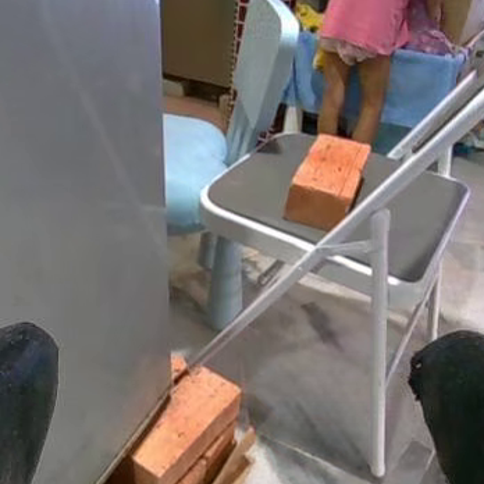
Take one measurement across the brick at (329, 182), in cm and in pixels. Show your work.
Physical size ≈ 10.1 cm
Opposite edges: (293, 172), (357, 190)
Size in pixels = √((357 − 293)² + (190 − 172)²) = 66 px
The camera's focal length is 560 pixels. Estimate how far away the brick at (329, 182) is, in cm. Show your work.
Distance from the camera = focal length × physical size / size in pixels = 560 × 10.1 / 66 = 85.7 cm
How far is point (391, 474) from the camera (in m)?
1.001
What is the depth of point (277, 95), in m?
0.963
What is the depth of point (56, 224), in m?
0.490
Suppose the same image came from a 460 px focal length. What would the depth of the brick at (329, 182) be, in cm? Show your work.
Distance from the camera = focal length × physical size / size in pixels = 460 × 10.1 / 66 = 70.4 cm
